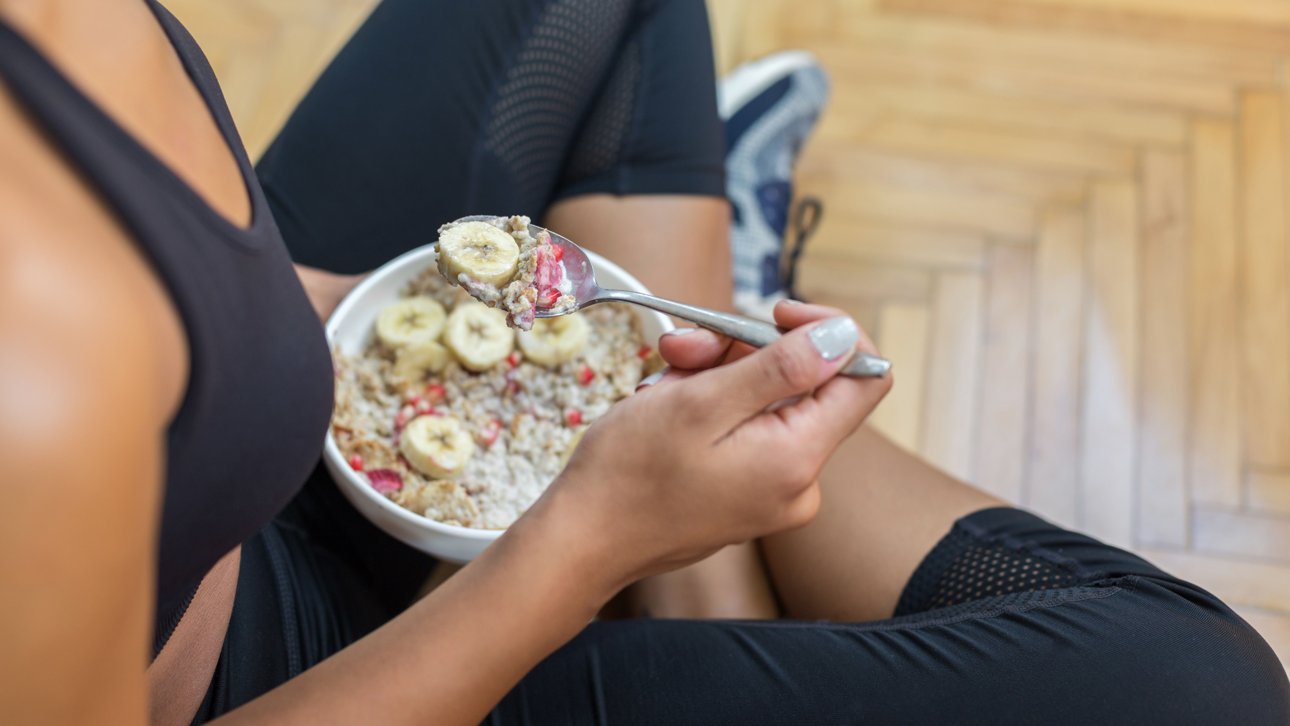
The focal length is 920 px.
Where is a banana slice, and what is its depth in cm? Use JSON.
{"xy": [477, 254], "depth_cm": 35.8}
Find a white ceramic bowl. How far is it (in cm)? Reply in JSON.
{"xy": [354, 343], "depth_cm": 43.8}
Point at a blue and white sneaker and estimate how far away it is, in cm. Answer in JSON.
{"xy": [766, 164], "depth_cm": 73.0}
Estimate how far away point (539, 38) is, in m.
0.47
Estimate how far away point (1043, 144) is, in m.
0.79
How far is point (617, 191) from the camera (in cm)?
49.1
